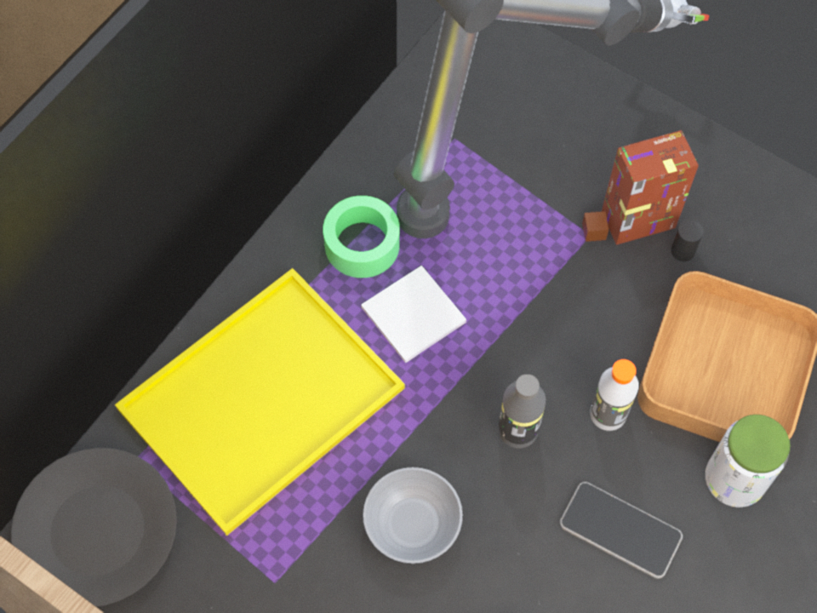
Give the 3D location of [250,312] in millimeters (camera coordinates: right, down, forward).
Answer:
(-227, 8, 1981)

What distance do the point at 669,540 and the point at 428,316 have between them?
45.7 cm

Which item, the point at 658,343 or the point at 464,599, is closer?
the point at 464,599

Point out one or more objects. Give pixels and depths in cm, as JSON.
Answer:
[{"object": "box", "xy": [648, 186], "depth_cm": 190.1}]

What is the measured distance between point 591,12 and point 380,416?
2.018 ft

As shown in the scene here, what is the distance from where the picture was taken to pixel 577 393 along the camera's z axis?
1931 mm

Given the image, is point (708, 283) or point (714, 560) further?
point (708, 283)

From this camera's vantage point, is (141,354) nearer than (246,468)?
No

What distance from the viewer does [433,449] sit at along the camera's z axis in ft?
6.214

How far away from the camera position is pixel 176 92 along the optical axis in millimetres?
1918

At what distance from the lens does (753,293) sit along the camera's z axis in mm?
1953

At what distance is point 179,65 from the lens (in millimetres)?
1885

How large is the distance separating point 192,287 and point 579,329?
710mm

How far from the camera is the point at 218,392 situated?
1925mm

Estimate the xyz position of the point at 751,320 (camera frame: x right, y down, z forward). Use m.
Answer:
(0.492, 0.020, 1.979)

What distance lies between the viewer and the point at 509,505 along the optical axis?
1.859 meters

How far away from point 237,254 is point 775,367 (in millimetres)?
791

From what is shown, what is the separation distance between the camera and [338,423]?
190.6 centimetres
